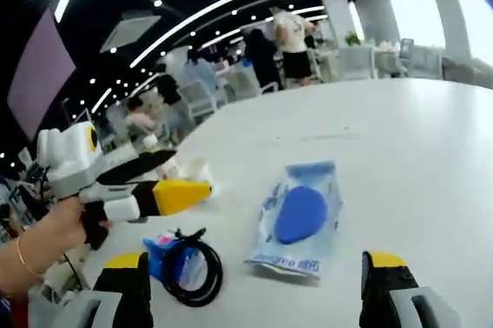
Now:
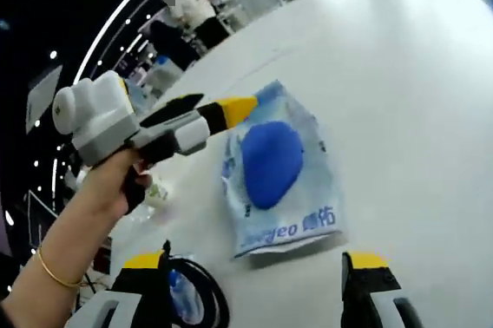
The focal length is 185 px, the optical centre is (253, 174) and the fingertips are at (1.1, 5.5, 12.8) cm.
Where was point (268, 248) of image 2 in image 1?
[272, 267]
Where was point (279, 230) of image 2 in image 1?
[283, 260]
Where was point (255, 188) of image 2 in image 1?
[282, 228]
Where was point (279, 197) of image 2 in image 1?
[293, 241]
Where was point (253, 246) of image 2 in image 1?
[263, 261]
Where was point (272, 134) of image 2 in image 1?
[311, 199]
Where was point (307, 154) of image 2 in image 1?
[326, 224]
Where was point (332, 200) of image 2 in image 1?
[323, 259]
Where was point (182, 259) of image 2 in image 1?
[205, 244]
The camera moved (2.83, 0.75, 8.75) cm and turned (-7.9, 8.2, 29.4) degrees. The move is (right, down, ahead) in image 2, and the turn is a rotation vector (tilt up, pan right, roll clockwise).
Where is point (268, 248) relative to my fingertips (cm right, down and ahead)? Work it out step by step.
Same point in image 1: (272, 267)
Lens distortion: too large to triangulate
Estimated depth ~ 14.1 cm
Right of the camera ~ 1.3 cm
Down from the camera ~ 6.0 cm
Offset = (right, down, depth) - fingertips = (1.3, 6.0, 14.1) - (1.1, 5.5, 12.8) = (0.2, 0.5, 1.3) cm
Between the fingers? maybe
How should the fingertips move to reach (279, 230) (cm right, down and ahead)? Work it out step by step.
Same point in image 1: (283, 260)
Lens distortion: too large to triangulate
Estimated depth ~ 14.9 cm
Right of the camera ~ 2.2 cm
Down from the camera ~ 4.7 cm
Offset = (right, down, depth) - fingertips = (2.2, 4.7, 14.9) - (1.1, 5.5, 12.8) = (1.1, -0.8, 2.1) cm
Between the fingers? no
